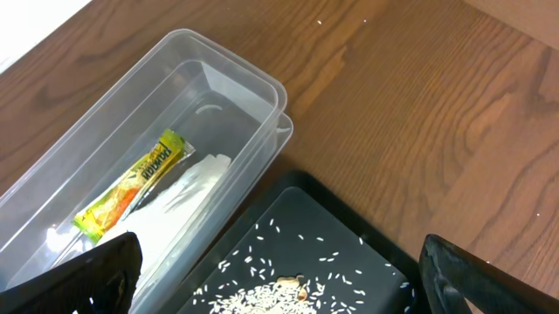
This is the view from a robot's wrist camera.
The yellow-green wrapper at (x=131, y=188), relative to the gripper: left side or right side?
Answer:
left
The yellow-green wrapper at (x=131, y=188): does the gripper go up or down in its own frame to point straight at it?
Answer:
down
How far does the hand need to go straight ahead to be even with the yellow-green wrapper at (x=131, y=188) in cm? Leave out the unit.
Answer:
17.7
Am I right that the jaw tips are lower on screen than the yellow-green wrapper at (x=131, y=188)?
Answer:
yes
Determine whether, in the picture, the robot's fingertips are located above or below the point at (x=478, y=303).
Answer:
above
